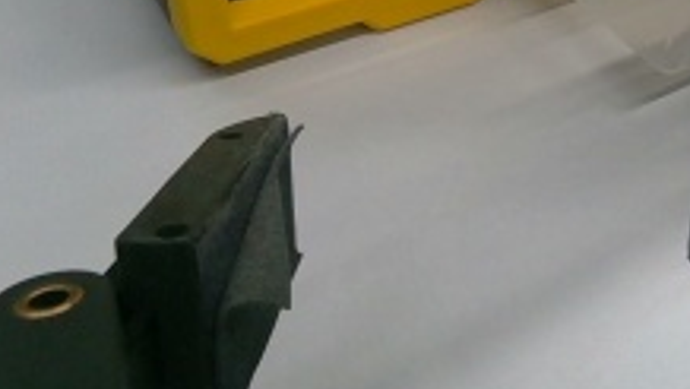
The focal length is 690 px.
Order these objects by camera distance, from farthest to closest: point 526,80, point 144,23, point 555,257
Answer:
1. point 144,23
2. point 526,80
3. point 555,257

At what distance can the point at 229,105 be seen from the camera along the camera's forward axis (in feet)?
0.84

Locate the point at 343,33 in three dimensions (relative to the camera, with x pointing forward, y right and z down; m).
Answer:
(0.284, 0.000, -0.067)

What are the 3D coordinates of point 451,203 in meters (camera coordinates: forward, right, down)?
(0.225, 0.035, 0.003)

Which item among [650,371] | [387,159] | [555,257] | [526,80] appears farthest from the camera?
[526,80]

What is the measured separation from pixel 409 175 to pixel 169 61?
10.8 cm

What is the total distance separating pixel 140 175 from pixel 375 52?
0.10 metres

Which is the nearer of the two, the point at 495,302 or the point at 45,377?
the point at 45,377

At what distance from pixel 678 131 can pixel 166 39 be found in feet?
0.67

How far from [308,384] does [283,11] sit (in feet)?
0.45

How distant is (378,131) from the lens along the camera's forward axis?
0.25 m

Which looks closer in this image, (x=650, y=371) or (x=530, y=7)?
(x=650, y=371)

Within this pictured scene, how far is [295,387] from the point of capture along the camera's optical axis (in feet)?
0.61

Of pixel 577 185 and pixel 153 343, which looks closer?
pixel 153 343

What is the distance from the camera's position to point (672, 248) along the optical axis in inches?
8.33

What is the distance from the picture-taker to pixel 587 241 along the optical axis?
21.4cm

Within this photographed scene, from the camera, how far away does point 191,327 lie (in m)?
0.07

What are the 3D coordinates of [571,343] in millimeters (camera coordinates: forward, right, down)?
(191, 64, 42)

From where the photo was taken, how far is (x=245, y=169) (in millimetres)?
86

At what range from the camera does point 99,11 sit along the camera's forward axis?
11.59 inches

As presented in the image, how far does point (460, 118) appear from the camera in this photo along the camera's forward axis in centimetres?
25.2

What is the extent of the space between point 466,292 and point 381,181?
0.164 ft
